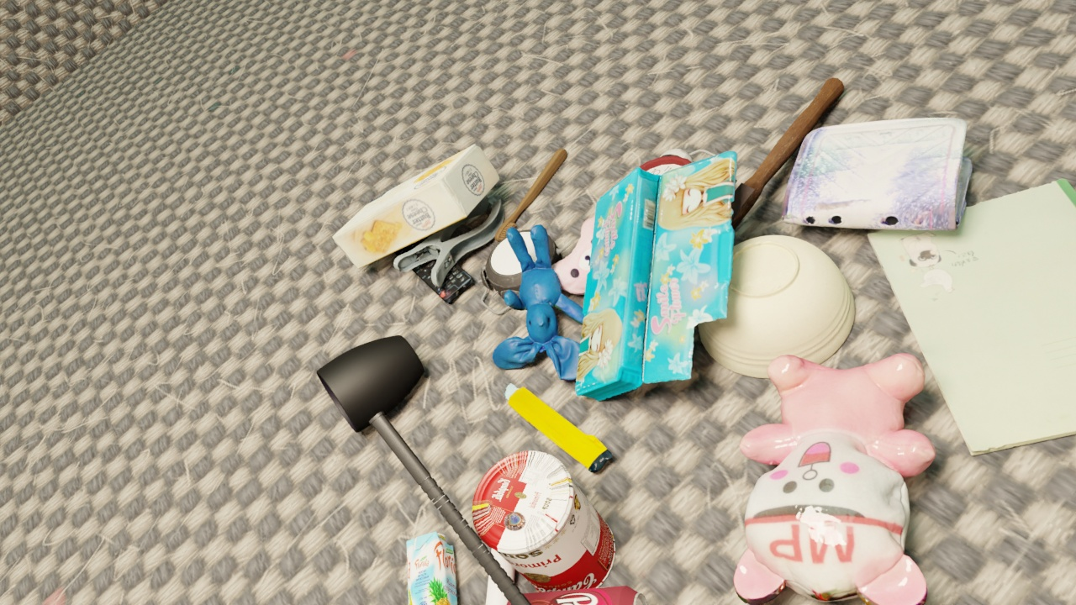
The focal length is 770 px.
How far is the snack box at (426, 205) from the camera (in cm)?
99.5
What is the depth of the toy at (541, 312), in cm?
83.9
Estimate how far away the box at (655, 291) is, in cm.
74.6
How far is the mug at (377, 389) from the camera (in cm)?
88.6
